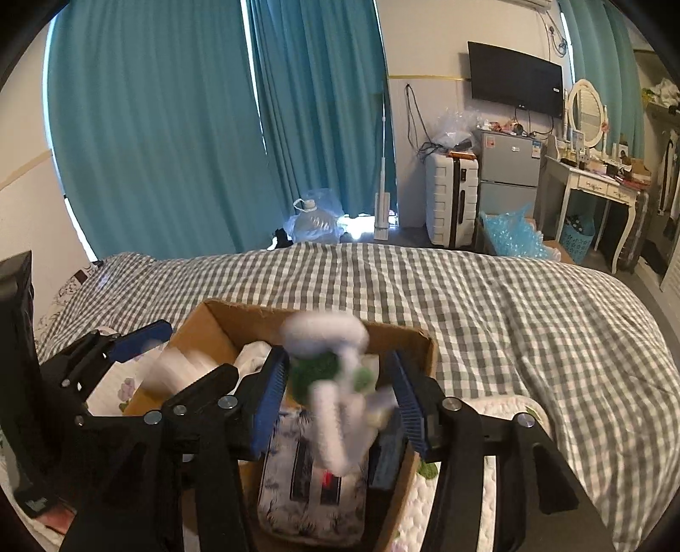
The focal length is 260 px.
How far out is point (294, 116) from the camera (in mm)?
1648

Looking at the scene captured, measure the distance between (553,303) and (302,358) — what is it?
37.2 centimetres

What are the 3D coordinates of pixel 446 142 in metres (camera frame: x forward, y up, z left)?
(1.253, 0.821, -0.617)

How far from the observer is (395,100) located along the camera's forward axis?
4.667 feet

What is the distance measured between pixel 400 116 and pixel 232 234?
136.7 cm

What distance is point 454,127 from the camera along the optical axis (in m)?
1.243

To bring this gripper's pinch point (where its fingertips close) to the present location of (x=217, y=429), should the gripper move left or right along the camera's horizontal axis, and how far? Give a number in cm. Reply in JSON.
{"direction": "left", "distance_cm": 3.5}

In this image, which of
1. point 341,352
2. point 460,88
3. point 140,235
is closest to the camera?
point 341,352

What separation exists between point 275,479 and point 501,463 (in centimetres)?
16.6

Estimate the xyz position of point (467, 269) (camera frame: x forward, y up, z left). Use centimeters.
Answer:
(38.8, 2.5, -20.9)

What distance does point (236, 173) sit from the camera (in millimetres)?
1447

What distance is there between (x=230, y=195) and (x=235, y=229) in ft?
0.717

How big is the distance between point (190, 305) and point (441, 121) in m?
1.742

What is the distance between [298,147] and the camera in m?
1.797

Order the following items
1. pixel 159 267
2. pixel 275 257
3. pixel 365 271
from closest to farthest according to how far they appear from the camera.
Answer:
pixel 365 271 < pixel 275 257 < pixel 159 267

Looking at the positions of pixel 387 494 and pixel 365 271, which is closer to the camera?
pixel 387 494

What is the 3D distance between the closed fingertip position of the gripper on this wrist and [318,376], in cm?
1.7

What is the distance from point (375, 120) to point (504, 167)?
3.123 feet

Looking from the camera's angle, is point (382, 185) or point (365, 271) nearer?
point (365, 271)

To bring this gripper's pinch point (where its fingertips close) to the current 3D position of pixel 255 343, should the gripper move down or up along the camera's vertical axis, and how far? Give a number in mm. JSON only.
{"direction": "down", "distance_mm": 22}

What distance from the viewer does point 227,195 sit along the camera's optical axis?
4.562 feet

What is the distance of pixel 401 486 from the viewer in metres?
0.113

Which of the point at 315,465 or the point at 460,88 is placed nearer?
the point at 315,465

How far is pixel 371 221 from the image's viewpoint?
6.529 ft

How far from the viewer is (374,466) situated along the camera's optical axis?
0.508 feet

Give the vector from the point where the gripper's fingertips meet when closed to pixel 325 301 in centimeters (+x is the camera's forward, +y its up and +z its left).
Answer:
(21.5, 1.5, 1.8)

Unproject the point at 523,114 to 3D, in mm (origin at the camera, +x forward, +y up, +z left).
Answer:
(1149, 1153, -1255)
